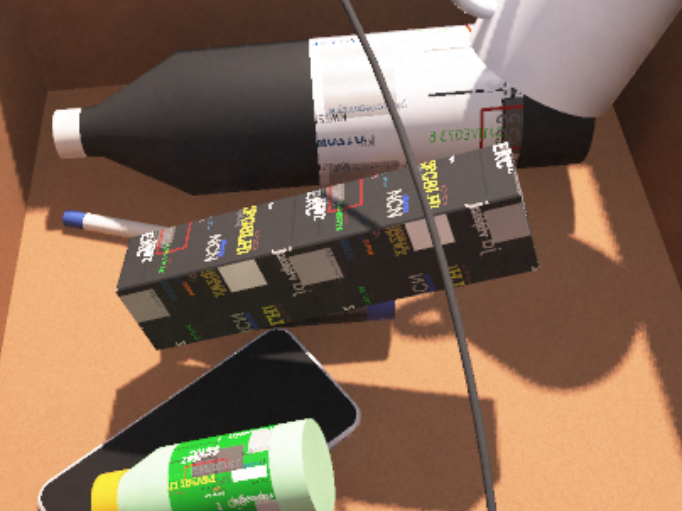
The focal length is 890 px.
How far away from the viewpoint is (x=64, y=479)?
44.0 centimetres

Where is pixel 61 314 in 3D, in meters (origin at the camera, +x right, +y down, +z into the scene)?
(-0.163, 0.034, 0.508)

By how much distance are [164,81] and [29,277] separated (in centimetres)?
14.5

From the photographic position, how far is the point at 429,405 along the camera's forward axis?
46.9cm

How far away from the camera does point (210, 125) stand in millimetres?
491

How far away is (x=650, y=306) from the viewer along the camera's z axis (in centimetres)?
50.1

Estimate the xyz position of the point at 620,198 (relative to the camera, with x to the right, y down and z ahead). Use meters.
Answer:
(0.168, -0.035, 0.546)

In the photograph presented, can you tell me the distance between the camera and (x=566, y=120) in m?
0.501

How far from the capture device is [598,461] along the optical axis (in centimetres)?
44.9

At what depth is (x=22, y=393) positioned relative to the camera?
1.570 feet

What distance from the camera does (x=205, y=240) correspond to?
42.0 centimetres
